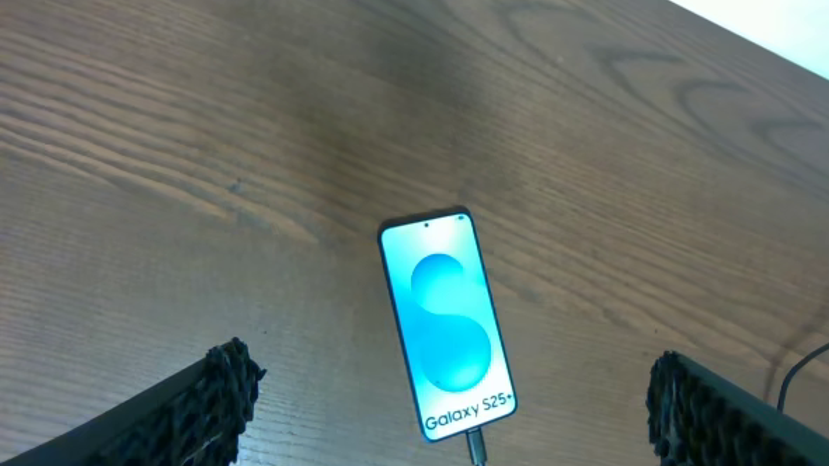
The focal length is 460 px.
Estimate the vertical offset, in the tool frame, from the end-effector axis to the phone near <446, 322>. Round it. down by 14 centimeters
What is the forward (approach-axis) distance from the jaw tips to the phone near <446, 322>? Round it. 20 centimeters
